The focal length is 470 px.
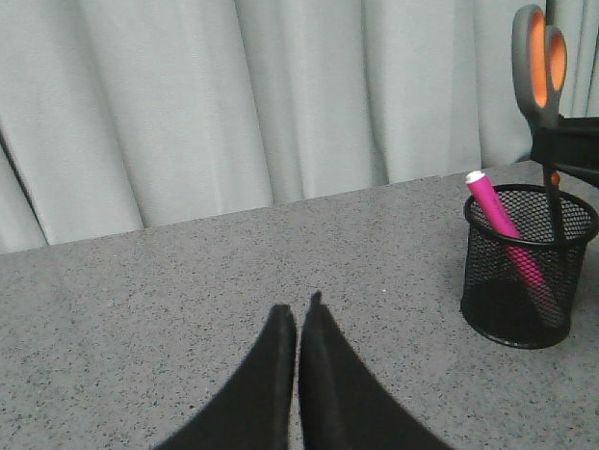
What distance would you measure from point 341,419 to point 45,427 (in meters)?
0.347

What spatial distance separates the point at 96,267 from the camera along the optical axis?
50.6 centimetres

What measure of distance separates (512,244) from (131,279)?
0.353 meters

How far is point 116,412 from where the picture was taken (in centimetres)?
34.7

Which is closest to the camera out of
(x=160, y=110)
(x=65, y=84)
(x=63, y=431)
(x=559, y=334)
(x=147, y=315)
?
(x=63, y=431)

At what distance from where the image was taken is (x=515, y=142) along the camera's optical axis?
66.9cm

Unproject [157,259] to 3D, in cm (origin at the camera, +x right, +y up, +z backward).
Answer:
(-15.1, -3.7, -50.9)

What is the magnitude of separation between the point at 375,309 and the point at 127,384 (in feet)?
0.678

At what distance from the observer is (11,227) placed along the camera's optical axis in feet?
1.752

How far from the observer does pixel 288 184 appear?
1.998ft

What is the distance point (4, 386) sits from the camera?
37.7cm

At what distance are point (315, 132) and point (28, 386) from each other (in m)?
0.374

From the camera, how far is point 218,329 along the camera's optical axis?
41.2 cm

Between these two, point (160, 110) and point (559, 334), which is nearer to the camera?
point (559, 334)

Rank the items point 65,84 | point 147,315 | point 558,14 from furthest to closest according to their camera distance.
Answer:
point 558,14 → point 65,84 → point 147,315

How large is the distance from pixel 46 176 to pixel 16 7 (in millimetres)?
170

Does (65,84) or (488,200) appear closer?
(488,200)

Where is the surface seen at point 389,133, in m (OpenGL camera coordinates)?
(0.114, 0.116, -0.595)

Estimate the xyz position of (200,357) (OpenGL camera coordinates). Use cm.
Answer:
(-7.9, -10.5, -38.5)

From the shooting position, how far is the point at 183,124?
537 millimetres

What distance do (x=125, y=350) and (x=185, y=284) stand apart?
3.46 inches

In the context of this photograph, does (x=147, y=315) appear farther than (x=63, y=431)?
Yes

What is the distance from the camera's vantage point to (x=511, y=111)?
0.643 meters
